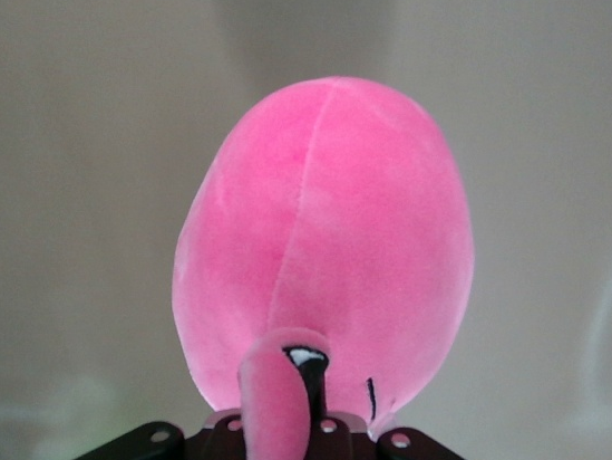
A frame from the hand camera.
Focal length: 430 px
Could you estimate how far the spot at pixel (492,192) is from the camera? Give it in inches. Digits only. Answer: 17.9
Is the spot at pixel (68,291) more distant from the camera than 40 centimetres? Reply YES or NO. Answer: YES
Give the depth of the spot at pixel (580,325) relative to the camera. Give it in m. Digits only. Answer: 0.512
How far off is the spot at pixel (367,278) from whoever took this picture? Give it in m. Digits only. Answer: 0.151
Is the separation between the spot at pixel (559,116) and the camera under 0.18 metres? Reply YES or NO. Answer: NO
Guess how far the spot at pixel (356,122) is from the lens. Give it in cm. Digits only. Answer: 16.4
